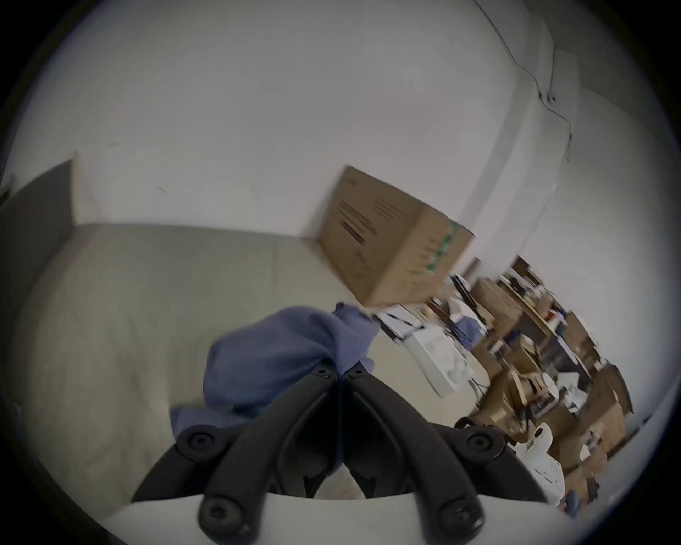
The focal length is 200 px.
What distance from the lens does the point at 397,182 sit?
126.7cm

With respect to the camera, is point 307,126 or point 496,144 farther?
point 496,144

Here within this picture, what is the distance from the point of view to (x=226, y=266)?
0.72 meters

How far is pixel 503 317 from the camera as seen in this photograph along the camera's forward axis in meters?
1.22

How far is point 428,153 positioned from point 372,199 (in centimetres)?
80.9

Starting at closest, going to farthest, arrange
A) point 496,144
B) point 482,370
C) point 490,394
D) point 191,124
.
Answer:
point 191,124 < point 482,370 < point 490,394 < point 496,144

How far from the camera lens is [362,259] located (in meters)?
0.88

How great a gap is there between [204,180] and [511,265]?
3189 millimetres

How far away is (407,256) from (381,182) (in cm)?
34.0

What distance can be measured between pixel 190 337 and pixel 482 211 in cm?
268.0

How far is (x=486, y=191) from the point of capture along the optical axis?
172.3 cm

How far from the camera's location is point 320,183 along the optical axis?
3.439 ft

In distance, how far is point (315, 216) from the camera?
116.8cm

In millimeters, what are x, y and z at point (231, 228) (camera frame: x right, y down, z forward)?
(-581, -240, 954)

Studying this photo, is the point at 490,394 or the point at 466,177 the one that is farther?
the point at 466,177

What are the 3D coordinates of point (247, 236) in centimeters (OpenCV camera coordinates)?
(-49.5, -19.8, 98.2)

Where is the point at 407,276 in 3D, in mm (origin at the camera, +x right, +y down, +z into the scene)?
(292, 12, 850)

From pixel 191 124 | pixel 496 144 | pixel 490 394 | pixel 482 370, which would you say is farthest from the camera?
pixel 496 144

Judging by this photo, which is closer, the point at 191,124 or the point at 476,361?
the point at 191,124

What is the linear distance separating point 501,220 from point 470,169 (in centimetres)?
122.5

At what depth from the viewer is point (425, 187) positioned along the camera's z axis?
54.96 inches

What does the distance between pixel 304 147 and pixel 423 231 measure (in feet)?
2.32

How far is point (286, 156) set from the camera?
869 mm
